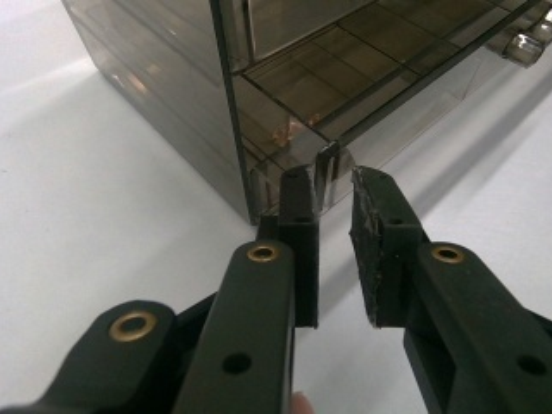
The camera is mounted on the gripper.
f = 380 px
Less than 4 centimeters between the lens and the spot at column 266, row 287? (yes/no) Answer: No.
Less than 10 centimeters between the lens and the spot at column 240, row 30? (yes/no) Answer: Yes.
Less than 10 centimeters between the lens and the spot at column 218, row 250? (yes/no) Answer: No.
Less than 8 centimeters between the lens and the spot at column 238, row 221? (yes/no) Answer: No.
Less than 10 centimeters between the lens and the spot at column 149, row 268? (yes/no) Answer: No.
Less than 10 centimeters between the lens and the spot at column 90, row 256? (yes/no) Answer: No.
